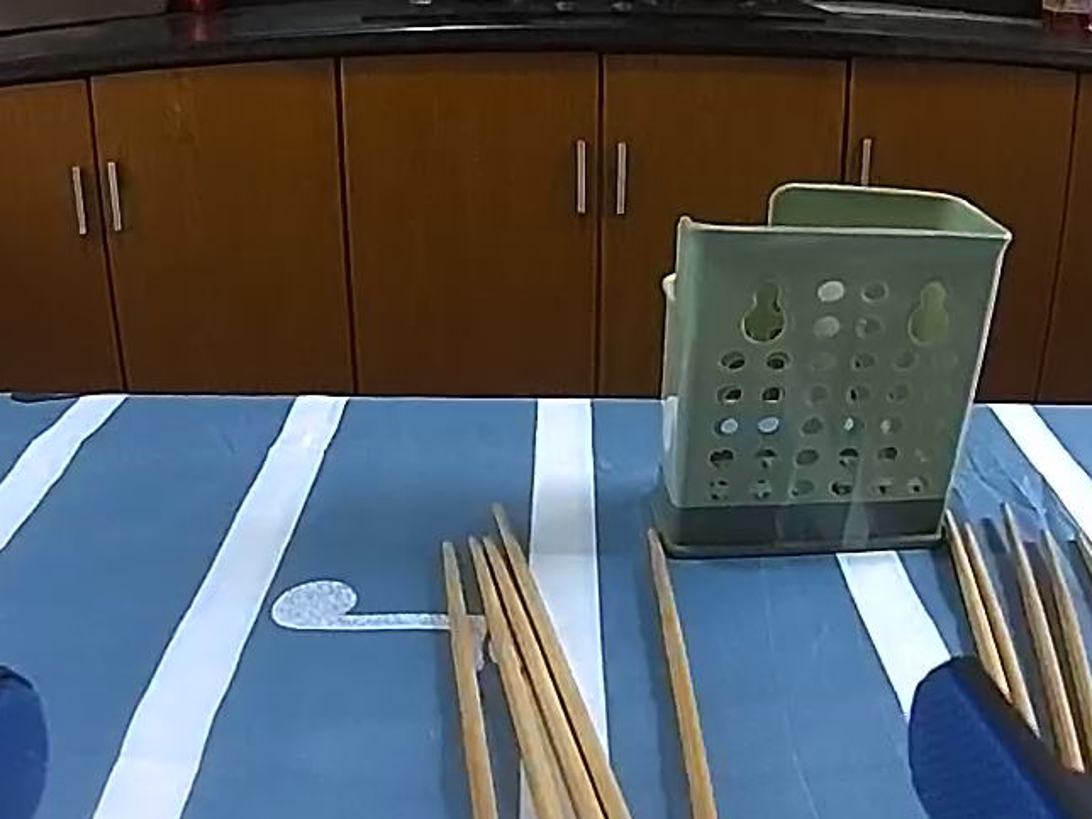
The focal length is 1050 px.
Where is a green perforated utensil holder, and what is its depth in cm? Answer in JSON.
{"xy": [821, 333], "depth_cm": 39.0}
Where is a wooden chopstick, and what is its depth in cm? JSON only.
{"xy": [463, 646], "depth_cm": 37.1}
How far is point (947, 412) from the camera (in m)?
0.41
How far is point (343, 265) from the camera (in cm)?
157.7
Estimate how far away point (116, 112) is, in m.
1.47
